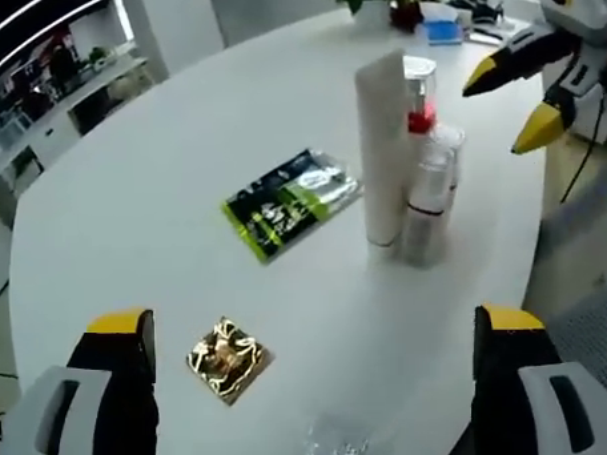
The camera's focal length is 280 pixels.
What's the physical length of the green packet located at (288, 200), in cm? 15.6 cm.
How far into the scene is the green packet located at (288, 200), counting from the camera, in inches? 13.1 in.
